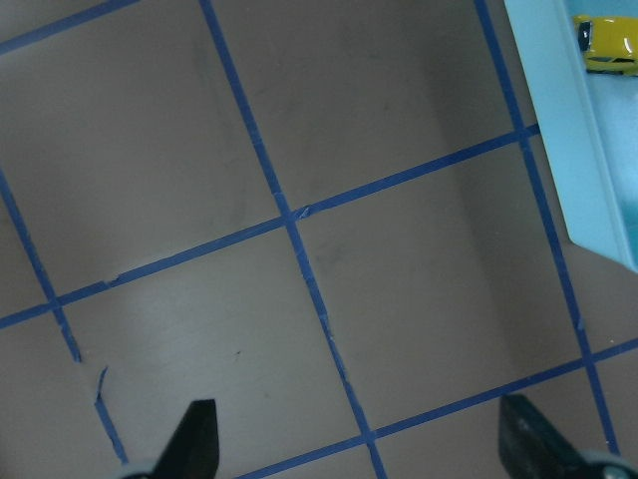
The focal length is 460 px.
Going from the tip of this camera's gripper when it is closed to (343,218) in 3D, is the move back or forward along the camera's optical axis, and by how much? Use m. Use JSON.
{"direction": "forward", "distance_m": 0.289}

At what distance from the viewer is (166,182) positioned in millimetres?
441

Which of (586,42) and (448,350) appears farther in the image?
(448,350)

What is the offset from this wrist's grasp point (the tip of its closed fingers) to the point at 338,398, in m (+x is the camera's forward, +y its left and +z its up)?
(0.313, -0.006, -0.104)

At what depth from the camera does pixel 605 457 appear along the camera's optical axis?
48.5cm

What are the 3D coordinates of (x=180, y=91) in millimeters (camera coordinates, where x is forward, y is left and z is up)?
(431, 130, 138)

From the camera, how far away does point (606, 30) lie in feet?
1.28

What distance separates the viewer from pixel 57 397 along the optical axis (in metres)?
0.47

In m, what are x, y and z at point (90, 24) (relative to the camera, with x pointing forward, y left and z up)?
(0.421, 0.211, 0.196)

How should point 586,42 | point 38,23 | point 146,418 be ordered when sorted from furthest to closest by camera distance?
point 146,418, point 38,23, point 586,42

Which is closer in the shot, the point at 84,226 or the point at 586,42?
the point at 586,42

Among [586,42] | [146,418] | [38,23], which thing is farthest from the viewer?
[146,418]

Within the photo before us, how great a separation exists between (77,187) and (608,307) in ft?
1.75

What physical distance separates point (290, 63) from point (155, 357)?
0.32 meters

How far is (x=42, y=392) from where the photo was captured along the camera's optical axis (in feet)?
1.53

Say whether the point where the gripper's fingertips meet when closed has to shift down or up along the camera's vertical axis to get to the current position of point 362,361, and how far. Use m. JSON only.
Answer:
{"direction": "down", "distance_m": 0.066}

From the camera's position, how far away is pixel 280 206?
446mm

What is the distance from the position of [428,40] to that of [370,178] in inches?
5.36

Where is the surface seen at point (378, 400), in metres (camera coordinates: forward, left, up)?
(0.474, -0.058, -0.164)

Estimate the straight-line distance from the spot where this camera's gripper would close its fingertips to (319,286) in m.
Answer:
0.30

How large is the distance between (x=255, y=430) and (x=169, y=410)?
0.294 feet

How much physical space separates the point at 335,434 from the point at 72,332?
28.4cm

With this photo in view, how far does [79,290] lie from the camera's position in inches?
17.88

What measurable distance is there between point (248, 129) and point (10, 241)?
0.26 meters

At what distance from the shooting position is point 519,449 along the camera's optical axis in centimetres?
12.9

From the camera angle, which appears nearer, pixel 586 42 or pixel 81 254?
pixel 586 42

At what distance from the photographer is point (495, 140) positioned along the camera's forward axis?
0.44 metres
